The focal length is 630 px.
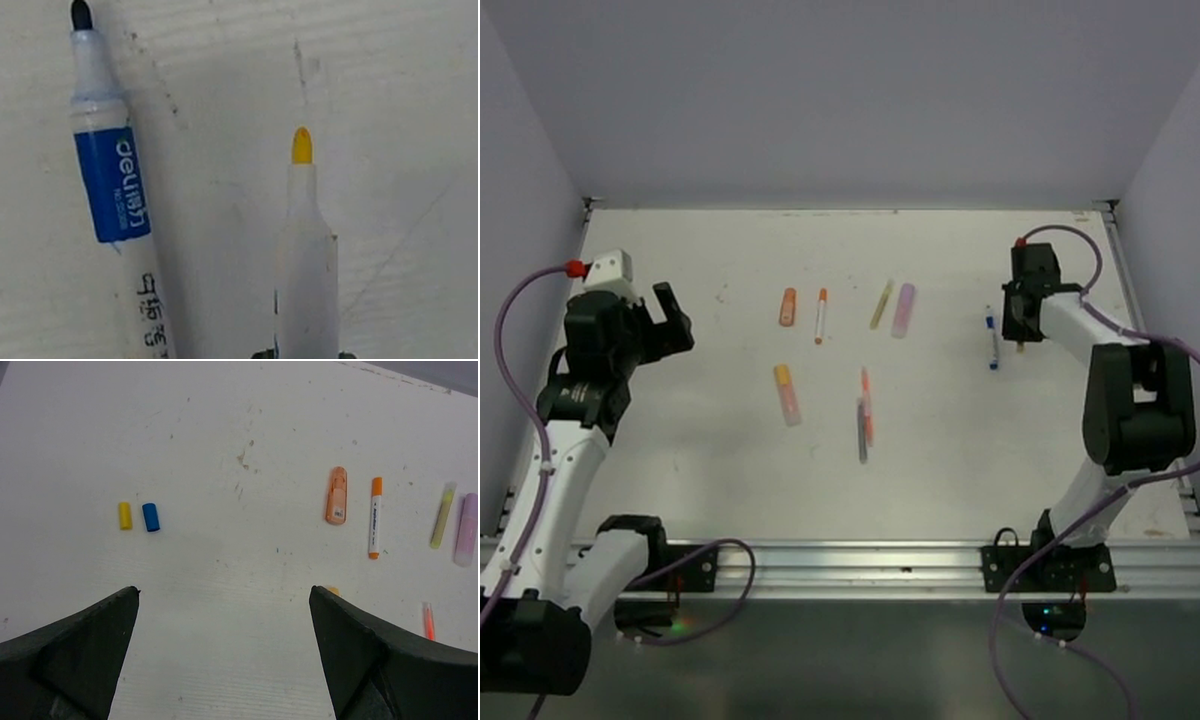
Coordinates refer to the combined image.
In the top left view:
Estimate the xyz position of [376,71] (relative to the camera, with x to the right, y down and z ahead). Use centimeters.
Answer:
(3.8, -2.9, 17.3)

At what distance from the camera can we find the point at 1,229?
6.94 inches

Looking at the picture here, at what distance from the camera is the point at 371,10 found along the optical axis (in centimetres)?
17.1

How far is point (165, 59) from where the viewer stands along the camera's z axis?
0.171m

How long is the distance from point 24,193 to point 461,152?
121mm

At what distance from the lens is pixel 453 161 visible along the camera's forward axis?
0.580 feet

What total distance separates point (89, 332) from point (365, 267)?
8.2 cm

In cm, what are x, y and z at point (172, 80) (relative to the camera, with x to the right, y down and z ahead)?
(-1.7, -2.5, 17.2)

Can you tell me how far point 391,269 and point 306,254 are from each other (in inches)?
2.98

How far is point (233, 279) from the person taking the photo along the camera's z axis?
0.590 feet

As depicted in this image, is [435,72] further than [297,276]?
Yes

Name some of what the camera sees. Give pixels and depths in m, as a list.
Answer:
- blue-labelled pen [120,265]: 0.164 m
- white pen [308,251]: 0.114 m

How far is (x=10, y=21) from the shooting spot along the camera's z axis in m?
0.169

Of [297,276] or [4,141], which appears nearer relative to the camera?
[297,276]

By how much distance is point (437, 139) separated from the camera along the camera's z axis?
176 mm

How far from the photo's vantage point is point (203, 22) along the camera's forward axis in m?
0.170

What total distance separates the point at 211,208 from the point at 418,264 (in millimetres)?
63
